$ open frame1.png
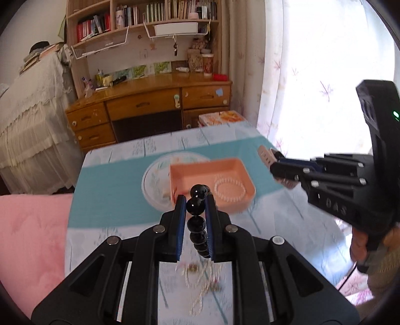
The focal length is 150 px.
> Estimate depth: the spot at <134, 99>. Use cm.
~85.8 centimeters
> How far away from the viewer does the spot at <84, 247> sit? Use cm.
~23.0 centimeters
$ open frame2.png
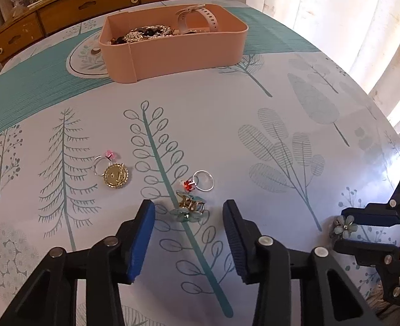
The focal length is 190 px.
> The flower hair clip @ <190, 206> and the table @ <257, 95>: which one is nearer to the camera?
the flower hair clip
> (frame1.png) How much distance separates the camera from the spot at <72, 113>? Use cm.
~76.9 centimeters
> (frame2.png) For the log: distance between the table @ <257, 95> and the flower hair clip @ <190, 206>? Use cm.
~13.6 centimeters
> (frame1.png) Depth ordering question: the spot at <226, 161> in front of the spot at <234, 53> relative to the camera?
yes
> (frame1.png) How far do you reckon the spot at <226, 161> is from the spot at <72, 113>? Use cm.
~104.5 centimeters
